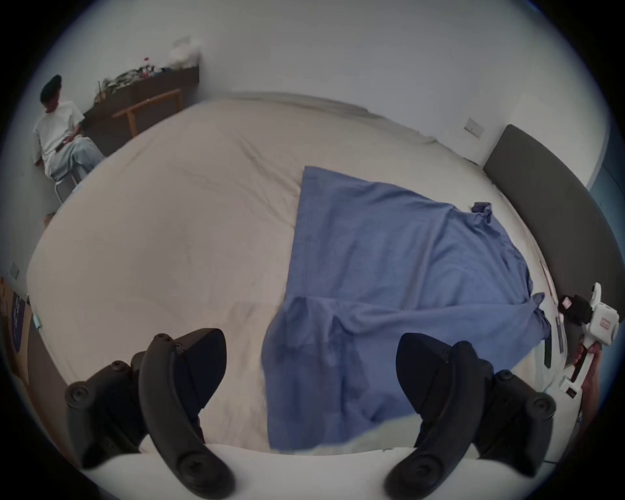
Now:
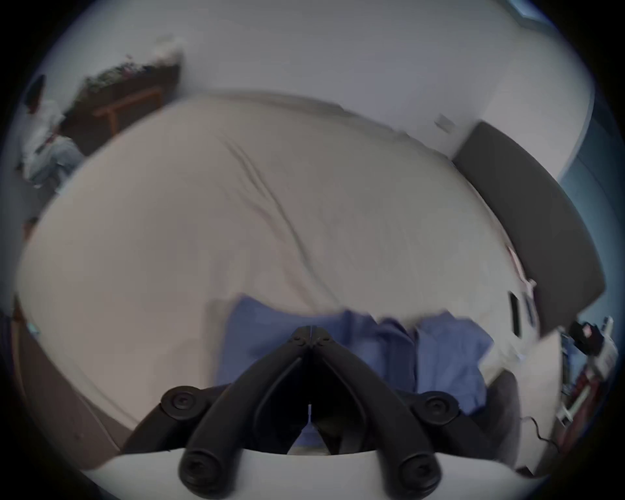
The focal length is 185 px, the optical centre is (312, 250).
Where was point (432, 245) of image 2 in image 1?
[466, 268]
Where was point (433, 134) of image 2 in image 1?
[462, 140]
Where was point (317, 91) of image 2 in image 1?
[342, 93]
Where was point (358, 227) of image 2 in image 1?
[380, 244]
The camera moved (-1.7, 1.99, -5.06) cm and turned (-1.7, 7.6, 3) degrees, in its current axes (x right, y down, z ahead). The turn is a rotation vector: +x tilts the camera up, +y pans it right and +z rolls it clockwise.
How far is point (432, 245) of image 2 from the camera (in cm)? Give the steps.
Same point in image 1: (466, 268)
Lens distortion: too large to triangulate
Depth by eye ≈ 32.1 cm
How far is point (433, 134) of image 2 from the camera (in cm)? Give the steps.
Same point in image 1: (462, 140)
Lens distortion: too large to triangulate
Depth by eye ≈ 105.3 cm
